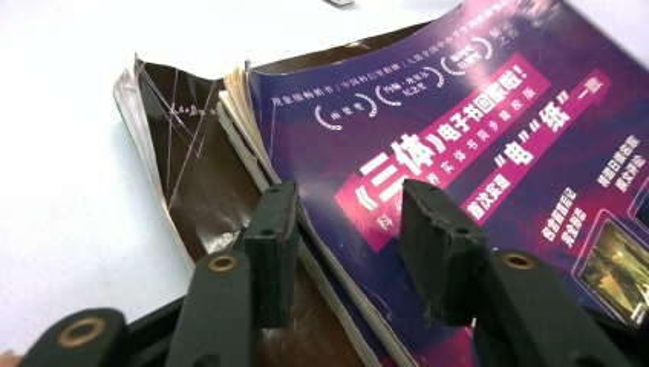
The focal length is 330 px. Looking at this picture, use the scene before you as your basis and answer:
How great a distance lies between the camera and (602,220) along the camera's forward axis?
4.80 inches

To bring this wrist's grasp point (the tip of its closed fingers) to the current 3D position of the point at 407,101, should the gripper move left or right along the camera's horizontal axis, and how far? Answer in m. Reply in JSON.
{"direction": "right", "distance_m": 0.025}

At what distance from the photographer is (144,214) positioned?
0.402 ft

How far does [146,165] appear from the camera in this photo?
102mm

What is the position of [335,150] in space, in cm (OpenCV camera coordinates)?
(0.4, -1.1, 11.0)

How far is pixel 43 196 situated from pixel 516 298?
0.492 ft

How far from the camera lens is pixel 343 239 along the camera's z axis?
0.308 feet

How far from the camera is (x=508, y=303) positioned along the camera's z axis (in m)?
0.06

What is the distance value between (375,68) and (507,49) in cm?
8.1

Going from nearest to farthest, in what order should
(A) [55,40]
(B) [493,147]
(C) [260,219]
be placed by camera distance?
(C) [260,219] < (B) [493,147] < (A) [55,40]

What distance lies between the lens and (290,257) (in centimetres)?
7.9

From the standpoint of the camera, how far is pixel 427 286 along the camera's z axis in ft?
0.26

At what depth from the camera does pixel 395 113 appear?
0.13 meters

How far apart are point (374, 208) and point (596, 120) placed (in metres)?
0.14

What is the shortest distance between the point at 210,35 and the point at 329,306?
6.28 inches

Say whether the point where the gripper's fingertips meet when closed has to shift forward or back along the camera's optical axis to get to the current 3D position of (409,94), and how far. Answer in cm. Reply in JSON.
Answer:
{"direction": "forward", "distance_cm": 2.7}

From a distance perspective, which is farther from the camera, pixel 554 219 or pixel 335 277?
pixel 554 219

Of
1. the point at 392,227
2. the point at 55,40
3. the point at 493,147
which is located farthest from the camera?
the point at 55,40

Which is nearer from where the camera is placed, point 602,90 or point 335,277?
point 335,277

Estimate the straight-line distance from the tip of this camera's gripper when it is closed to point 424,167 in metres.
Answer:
0.03

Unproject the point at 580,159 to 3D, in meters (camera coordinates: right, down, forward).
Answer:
(0.109, -0.010, 0.139)

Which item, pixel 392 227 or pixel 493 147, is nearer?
pixel 392 227

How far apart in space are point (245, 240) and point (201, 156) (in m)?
0.07

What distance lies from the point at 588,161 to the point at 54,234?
0.686 ft

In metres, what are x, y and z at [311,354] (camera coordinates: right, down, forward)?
(-0.003, 0.045, 0.087)

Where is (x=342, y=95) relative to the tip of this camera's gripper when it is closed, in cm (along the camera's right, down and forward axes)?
(-0.3, -4.2, 1.6)

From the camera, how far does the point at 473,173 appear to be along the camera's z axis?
0.385ft
